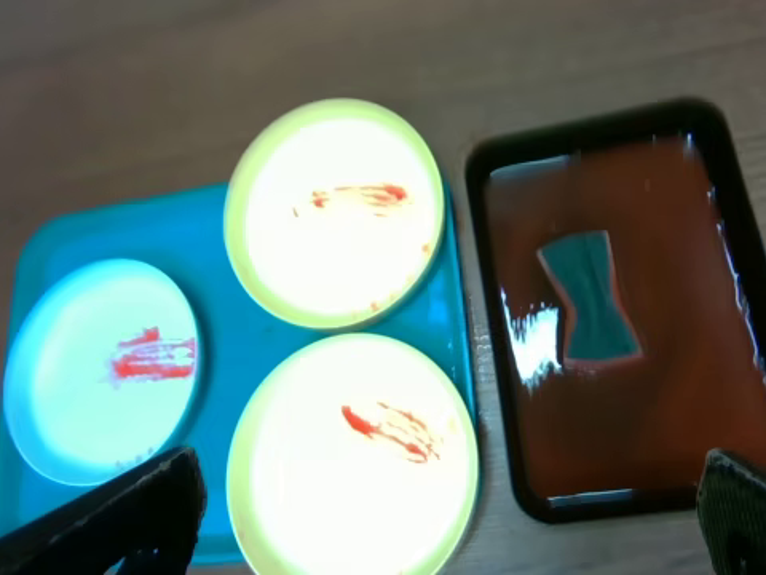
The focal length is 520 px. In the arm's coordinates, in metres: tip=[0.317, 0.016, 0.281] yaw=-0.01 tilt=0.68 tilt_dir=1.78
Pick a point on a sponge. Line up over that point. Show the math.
Sponge: at (600, 341)
Where the gripper would land: (521, 425)
Gap right in the picture ~ 0.058 m
Gap up in the picture ~ 0.059 m
Picture right, in the arm's axes = (cos(yaw), sin(yaw)) = (cos(-0.01), sin(-0.01)) = (1.000, -0.010)
Picture up, in the arm's axes = (-sin(yaw), cos(yaw)) = (0.010, 1.000)
Move = gap right * picture right + gap up * picture up = 0.058 * (1.000, -0.010) + 0.059 * (0.010, 1.000) = (0.059, 0.058) m
Target = tip + move = (0.317, 0.016) + (0.059, 0.058) = (0.376, 0.074) m
Distance to move = sqrt(0.059**2 + 0.058**2) = 0.083 m
Lined up to begin with (within 0.02 m)? 0.083 >= 0.02, so no
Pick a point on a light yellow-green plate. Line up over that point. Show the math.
Light yellow-green plate: at (334, 198)
Where the gripper would land: (521, 425)
Gap right in the picture ~ -0.149 m
Gap up in the picture ~ 0.181 m
Picture right, in the arm's axes = (cos(yaw), sin(yaw)) = (cos(-0.01), sin(-0.01)) = (1.000, -0.010)
Picture up, in the arm's axes = (-sin(yaw), cos(yaw)) = (0.010, 1.000)
Move = gap right * picture right + gap up * picture up = -0.149 * (1.000, -0.010) + 0.181 * (0.010, 1.000) = (-0.147, 0.182) m
Target = tip + move = (0.317, 0.016) + (-0.147, 0.182) = (0.170, 0.198) m
Distance to move = sqrt((-0.147)**2 + 0.182**2) = 0.234 m
Lined up to begin with (within 0.02 m)? 0.234 >= 0.02, so no
